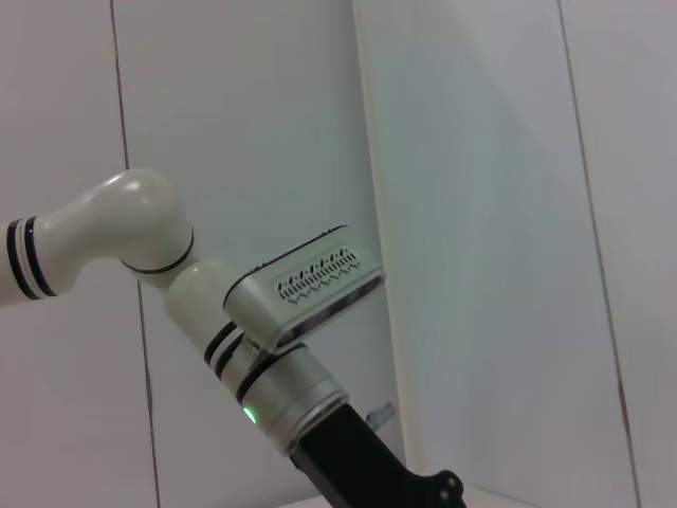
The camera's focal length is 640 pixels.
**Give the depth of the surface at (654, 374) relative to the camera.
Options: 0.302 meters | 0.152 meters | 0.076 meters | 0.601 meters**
0.601 meters

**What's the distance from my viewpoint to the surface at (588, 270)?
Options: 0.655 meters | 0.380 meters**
0.655 meters

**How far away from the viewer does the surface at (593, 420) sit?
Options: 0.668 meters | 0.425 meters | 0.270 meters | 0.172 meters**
0.668 meters

